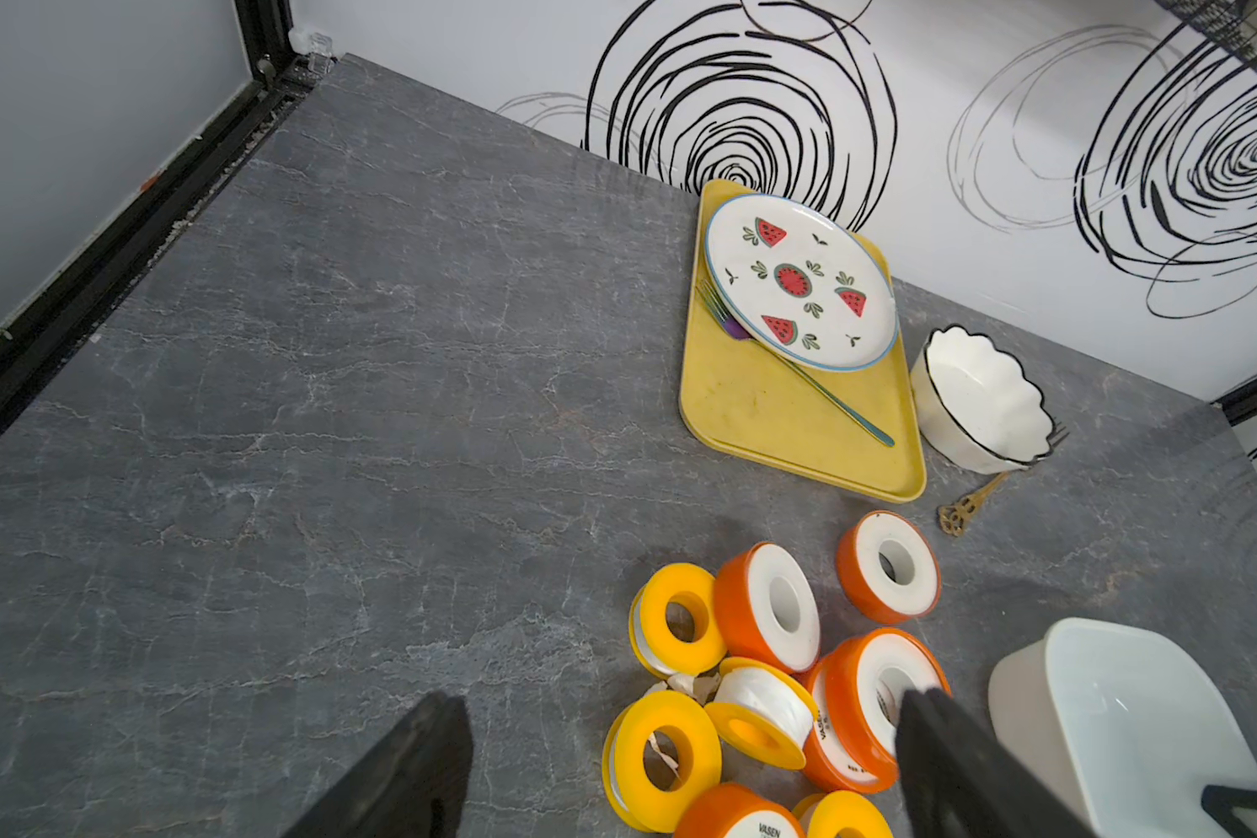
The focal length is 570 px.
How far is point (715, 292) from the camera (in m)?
0.496
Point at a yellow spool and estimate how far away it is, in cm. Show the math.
Pixel: (666, 712)
Opposite edges: (616, 720), (696, 796)
Size in the image = sqrt((696 - 616)**2 + (796 - 720)**2) = 110 px
True size ~ 5.3 cm
Depth = focal length * true size / size in the image = 570 * 5.3 / 110 = 27.5 cm
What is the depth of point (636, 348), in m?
0.450
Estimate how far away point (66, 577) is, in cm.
25.9
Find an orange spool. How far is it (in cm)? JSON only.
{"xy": [734, 824], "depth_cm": 26.2}
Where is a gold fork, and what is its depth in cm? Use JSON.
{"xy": [706, 287], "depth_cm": 49.8}
